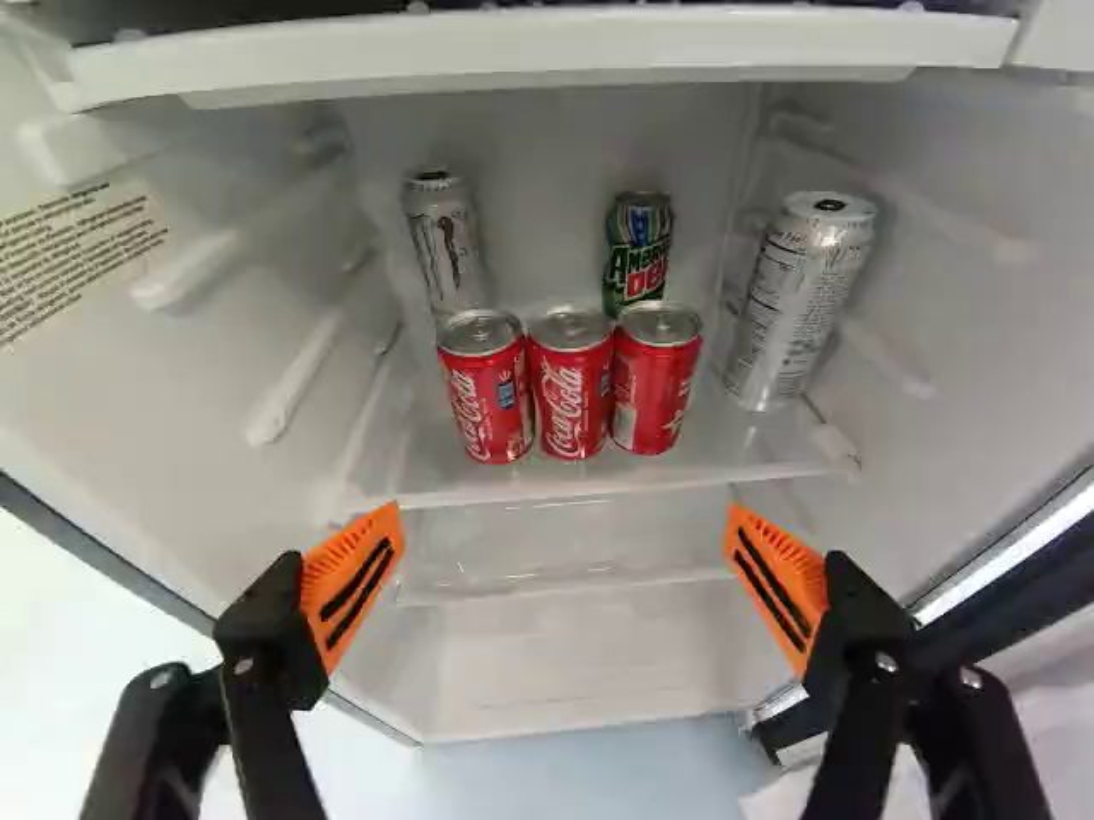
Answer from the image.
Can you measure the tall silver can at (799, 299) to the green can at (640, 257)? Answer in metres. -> 0.165 m
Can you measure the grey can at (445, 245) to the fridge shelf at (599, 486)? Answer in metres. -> 0.238 m
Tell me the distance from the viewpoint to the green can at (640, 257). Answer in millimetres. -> 392 mm
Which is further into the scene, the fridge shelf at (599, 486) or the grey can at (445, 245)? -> the grey can
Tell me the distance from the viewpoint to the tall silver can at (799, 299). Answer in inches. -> 10.7 in
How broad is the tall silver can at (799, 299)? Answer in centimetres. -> 6.5 cm
